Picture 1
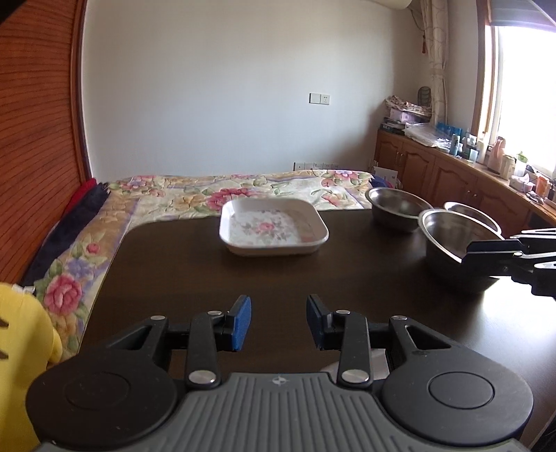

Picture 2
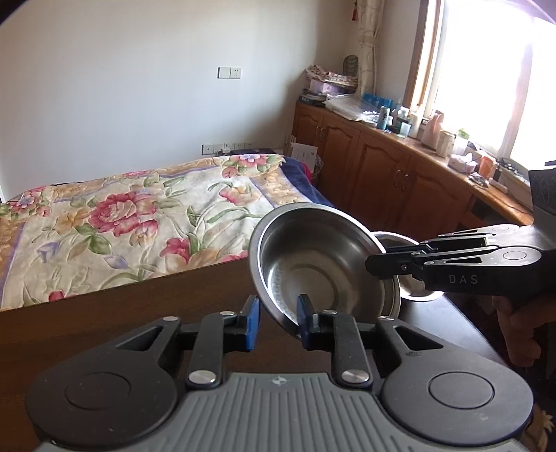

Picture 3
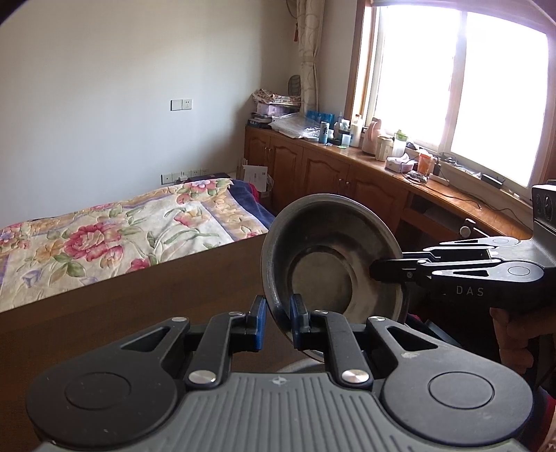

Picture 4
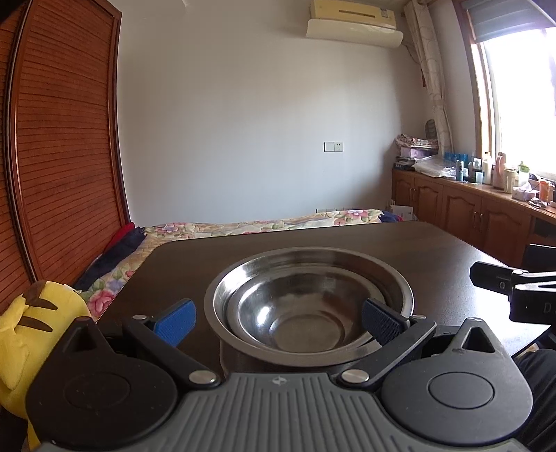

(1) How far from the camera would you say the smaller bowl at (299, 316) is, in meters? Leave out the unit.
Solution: 0.25
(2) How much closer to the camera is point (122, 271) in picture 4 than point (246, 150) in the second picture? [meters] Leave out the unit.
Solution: 1.15
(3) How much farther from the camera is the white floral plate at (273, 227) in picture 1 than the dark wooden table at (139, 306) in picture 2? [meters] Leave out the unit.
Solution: 0.14
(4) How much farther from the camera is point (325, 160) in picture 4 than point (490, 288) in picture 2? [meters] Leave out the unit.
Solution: 2.01
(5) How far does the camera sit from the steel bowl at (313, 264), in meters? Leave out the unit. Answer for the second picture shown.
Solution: 0.21
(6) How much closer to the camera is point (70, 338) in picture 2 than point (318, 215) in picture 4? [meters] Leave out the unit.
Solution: 1.35
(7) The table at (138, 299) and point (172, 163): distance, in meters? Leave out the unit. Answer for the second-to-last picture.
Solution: 1.79
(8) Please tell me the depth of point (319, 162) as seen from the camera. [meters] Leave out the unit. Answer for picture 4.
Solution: 2.12
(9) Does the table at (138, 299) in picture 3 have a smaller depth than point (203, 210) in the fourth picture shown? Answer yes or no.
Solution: Yes
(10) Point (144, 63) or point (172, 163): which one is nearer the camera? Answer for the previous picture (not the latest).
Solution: point (144, 63)
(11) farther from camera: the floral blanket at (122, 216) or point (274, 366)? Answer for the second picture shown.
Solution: floral blanket at (122, 216)
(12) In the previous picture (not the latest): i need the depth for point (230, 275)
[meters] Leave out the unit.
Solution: 0.41
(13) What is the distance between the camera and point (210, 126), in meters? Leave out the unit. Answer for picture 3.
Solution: 1.88
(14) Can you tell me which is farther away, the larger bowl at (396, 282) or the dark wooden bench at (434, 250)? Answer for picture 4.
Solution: dark wooden bench
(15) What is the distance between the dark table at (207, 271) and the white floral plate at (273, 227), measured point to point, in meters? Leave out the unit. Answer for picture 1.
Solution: 0.13
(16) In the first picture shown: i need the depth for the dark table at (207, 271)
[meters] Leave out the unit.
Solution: 0.29
